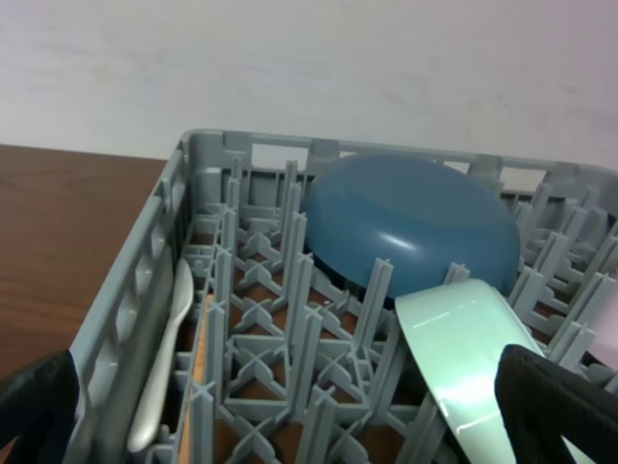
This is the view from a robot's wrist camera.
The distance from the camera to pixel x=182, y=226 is 14.7 inches.
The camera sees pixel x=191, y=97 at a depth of 21.7 inches.
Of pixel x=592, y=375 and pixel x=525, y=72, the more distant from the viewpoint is pixel x=525, y=72.
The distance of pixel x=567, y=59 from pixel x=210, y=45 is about 18.1 inches.
